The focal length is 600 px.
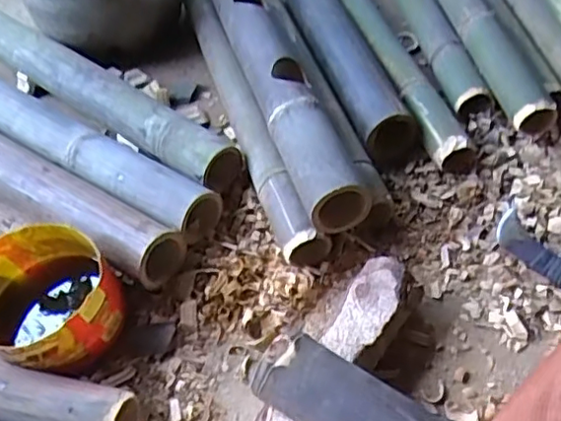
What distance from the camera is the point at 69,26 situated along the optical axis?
3.310 ft

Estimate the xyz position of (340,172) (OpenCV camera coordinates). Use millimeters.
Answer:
(69, -43, 677)

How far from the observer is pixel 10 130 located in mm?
909

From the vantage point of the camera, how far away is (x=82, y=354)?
69.2 centimetres

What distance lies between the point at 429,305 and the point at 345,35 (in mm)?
433

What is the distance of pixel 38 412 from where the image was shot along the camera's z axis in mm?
646

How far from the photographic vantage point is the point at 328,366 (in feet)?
1.812

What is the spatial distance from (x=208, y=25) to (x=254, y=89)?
0.234m

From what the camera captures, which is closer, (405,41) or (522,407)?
(522,407)

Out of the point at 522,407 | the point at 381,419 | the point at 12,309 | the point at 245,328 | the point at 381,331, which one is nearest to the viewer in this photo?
the point at 522,407

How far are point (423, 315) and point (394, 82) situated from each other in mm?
336

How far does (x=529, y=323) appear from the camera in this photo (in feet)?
2.098

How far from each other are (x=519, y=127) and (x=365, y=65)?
0.761ft

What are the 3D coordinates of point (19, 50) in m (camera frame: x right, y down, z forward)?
(-0.393, -0.245, 1.011)

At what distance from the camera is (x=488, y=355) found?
2.088 ft

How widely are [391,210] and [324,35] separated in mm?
337

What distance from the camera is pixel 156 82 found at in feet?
3.295

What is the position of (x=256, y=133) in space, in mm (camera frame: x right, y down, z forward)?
(-28, -102, 816)

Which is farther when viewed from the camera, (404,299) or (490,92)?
(490,92)

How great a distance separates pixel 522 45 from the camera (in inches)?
32.30

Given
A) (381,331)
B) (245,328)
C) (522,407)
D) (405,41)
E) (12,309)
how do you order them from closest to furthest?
(522,407) → (381,331) → (245,328) → (12,309) → (405,41)

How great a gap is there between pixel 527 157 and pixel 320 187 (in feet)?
0.971

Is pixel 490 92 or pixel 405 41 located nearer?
pixel 490 92
